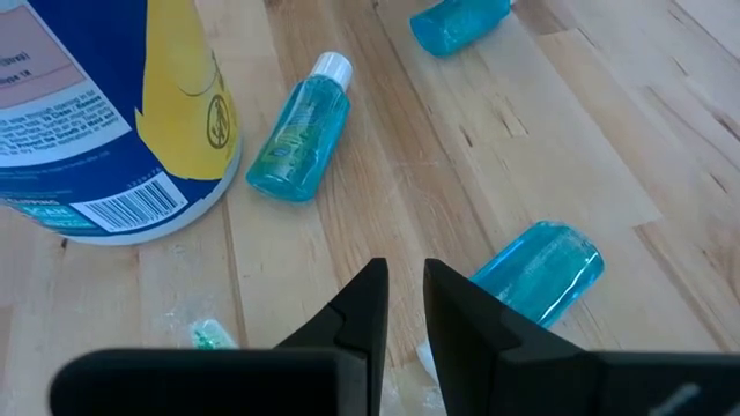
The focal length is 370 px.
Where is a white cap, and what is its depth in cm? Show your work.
Pixel: (334, 69)
Opposite edges: (317, 60), (351, 76)
Apparent span = sqrt((351 - 317)^2 + (76 - 60)^2) = 38 px
Actual span: about 2.2 cm
Depth = focal length * actual span / apparent span = 370 * 2.2 / 38 = 21.4 cm
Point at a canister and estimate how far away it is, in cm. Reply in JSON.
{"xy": [105, 105], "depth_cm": 11.4}
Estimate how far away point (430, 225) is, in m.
0.190
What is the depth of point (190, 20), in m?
0.139
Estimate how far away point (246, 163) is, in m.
0.204
